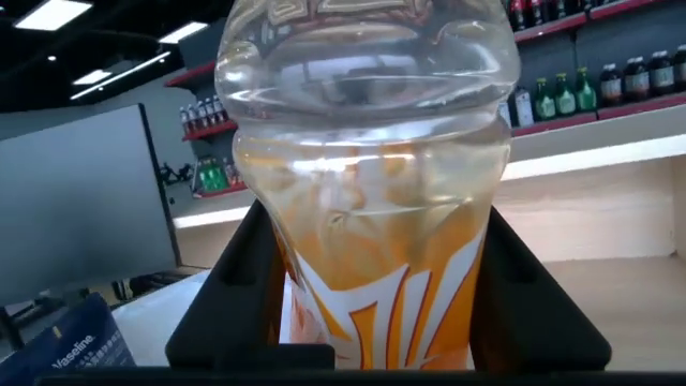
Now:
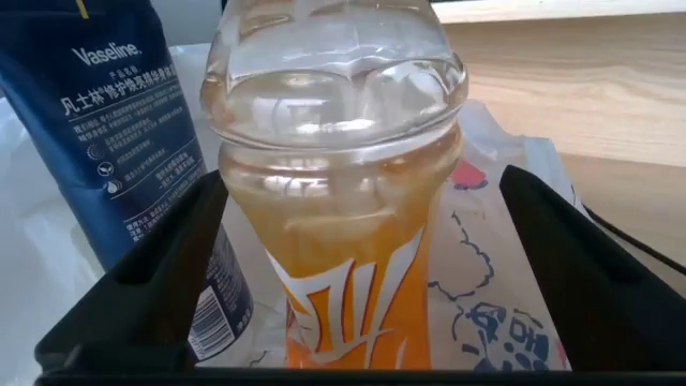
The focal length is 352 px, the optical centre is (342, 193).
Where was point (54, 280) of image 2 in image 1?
out of view
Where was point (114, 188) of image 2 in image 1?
out of view
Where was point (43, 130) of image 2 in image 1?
out of view
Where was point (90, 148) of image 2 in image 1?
out of view
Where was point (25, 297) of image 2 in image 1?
out of view
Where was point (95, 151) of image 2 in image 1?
out of view
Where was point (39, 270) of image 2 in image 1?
out of view
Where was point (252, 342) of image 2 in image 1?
out of view
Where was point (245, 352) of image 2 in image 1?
out of view
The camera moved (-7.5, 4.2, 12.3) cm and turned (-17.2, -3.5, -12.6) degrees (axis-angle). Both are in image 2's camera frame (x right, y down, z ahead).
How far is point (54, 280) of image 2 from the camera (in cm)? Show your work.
In image 1: out of view, so can't triangulate
Depth by eye ≈ 15.5 cm
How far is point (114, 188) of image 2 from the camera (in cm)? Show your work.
In image 1: out of view, so can't triangulate
Depth by eye ≈ 12.9 cm
